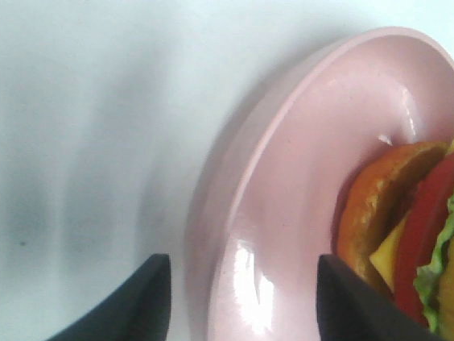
the pink plate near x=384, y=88 z-depth (inches) = 8.1
Aim at the pink plate image vertical direction = up
fingertips → the burger (inches) = 3.4
the pink plate left-right offset from the fingertips (inches) = right 2.9
